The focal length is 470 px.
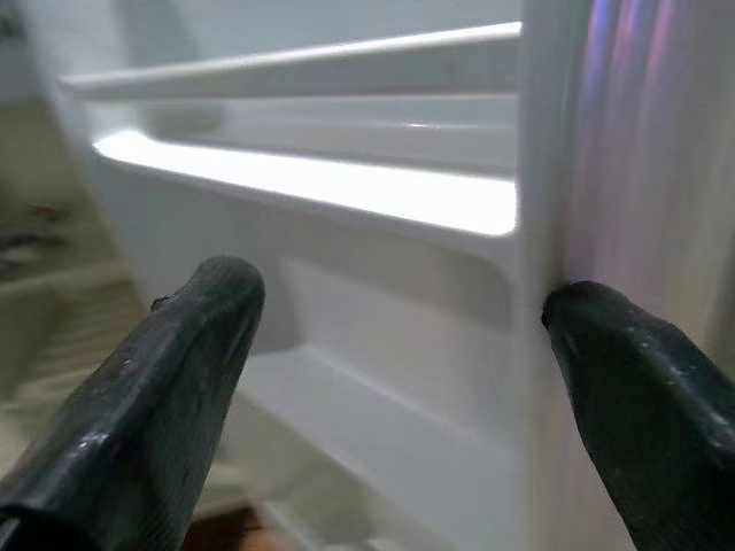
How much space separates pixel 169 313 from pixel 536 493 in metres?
0.113

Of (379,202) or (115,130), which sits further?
(115,130)

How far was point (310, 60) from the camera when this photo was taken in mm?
134

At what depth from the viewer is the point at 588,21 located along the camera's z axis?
0.255 feet

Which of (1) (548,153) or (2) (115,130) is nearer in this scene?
(1) (548,153)

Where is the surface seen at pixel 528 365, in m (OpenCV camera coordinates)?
(0.039, 0.023, 0.110)

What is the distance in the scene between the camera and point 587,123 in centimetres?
8.8

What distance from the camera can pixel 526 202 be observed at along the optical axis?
9.6 cm

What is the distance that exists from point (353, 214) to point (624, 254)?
7.9 cm

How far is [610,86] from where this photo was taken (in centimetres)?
8.5

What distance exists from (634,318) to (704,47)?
2.16 inches

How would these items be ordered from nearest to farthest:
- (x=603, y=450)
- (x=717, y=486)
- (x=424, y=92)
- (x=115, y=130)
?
(x=717, y=486) < (x=603, y=450) < (x=424, y=92) < (x=115, y=130)

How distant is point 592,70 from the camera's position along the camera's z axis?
3.27 inches

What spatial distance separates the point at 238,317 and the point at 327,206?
0.080 m

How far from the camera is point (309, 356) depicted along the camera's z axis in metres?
0.365

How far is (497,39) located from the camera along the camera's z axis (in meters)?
0.091

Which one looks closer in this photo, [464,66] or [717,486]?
[717,486]

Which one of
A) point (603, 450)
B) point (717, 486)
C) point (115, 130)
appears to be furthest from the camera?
point (115, 130)

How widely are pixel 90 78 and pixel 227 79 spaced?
17.7cm

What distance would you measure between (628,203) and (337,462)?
0.261m

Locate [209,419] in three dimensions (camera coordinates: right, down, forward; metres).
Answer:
(-0.026, 0.025, 0.076)

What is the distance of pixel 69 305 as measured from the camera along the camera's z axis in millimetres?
882

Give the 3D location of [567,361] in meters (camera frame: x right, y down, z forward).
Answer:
(0.041, 0.019, 0.093)
